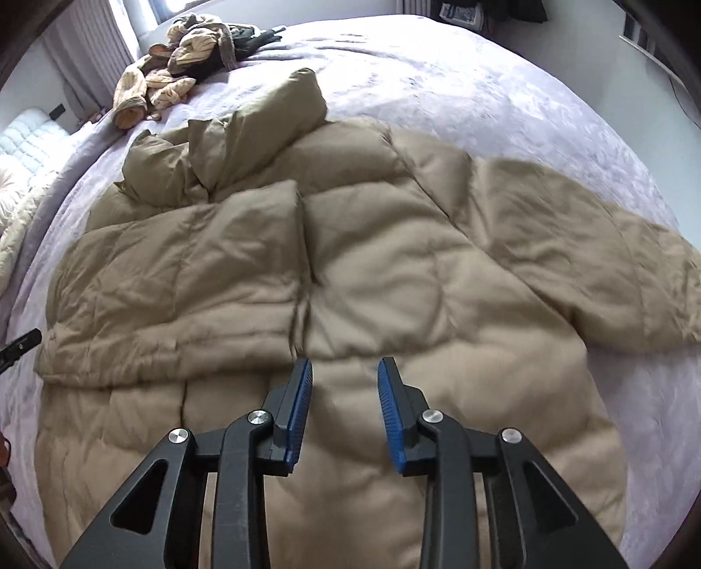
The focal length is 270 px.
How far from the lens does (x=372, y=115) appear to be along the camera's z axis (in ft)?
0.833

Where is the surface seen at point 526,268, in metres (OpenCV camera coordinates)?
(0.096, -0.016, 0.118)

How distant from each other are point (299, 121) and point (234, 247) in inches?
4.70

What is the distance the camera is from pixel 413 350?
0.396ft

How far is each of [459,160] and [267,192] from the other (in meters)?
0.137

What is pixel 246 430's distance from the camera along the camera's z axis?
0.231ft

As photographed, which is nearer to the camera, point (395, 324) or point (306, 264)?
point (395, 324)

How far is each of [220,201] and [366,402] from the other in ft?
0.583

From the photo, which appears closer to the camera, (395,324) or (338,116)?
(395,324)

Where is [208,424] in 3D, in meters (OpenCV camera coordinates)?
(-0.067, 0.063, 0.113)

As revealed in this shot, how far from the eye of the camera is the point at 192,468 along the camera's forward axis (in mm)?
58

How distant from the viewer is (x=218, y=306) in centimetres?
14.2

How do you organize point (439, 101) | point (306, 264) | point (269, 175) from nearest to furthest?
point (306, 264), point (269, 175), point (439, 101)

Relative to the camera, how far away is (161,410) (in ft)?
0.389

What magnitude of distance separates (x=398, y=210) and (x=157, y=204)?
215mm

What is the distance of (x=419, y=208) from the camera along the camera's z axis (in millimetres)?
146

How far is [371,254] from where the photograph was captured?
0.143m

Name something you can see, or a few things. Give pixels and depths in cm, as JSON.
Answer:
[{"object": "tan puffer jacket", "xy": [394, 272], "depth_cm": 13.3}]
